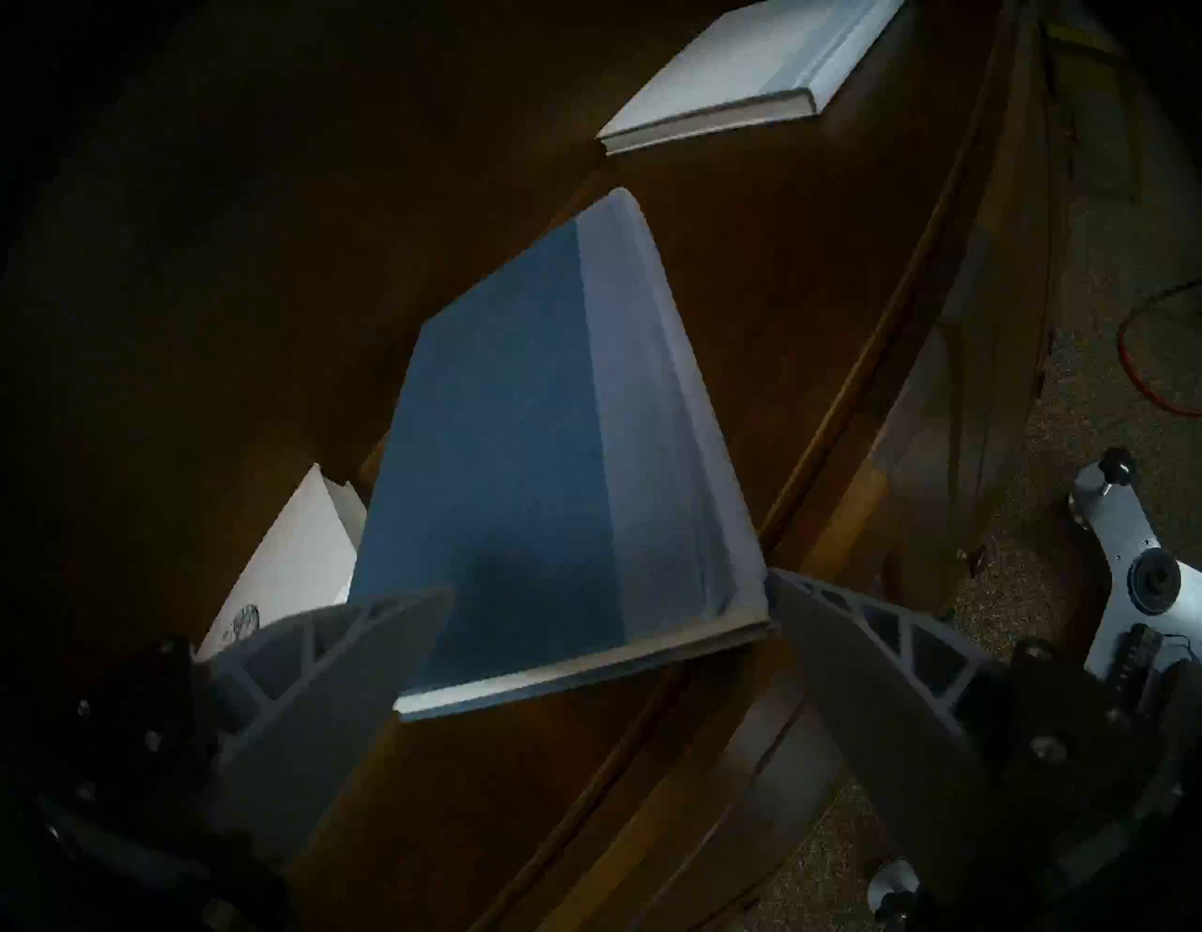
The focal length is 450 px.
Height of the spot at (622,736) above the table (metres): 0.000
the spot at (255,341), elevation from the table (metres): 0.104
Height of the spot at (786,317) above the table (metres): 0.000
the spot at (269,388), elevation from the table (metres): 0.080
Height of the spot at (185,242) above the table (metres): 0.173
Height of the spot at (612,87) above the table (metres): 0.035
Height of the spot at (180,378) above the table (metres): 0.128
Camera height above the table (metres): 0.134
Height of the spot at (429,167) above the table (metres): 0.090
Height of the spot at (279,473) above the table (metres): 0.043
